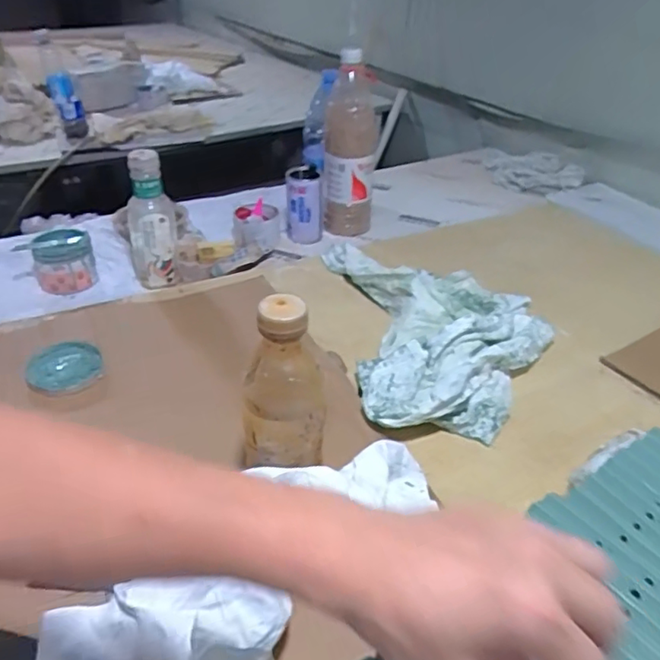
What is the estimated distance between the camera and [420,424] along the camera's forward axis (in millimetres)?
629

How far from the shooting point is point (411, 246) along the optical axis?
1.04 metres

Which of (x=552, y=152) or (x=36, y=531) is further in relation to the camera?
(x=552, y=152)

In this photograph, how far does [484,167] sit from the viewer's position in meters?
1.31

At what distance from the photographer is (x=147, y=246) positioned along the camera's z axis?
2.882ft

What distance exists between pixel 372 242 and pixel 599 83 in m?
1.26

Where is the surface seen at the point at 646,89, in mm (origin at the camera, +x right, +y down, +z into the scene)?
(999, -759, 1851)

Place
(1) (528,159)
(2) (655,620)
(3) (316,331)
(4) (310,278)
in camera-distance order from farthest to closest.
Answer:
1. (1) (528,159)
2. (4) (310,278)
3. (3) (316,331)
4. (2) (655,620)

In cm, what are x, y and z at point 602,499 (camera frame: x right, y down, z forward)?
(17.9, 11.1, 38.6)

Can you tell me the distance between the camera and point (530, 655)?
21.8 cm

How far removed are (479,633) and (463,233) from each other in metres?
0.89

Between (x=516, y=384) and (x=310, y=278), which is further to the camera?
(x=310, y=278)

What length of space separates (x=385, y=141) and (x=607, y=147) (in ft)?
2.14

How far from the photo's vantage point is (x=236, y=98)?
196.2cm

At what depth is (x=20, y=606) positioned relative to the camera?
46.7cm

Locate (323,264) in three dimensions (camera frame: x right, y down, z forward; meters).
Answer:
(-0.010, -0.105, 0.947)

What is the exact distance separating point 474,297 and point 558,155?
639mm

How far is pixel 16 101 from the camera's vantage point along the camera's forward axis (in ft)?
5.20

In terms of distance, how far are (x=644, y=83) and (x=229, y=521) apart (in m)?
2.08

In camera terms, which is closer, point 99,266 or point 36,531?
point 36,531

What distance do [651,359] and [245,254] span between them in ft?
2.08

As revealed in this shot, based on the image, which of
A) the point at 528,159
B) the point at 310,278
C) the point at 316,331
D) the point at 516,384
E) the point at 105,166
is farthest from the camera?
the point at 105,166

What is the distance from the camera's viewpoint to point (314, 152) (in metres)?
1.22
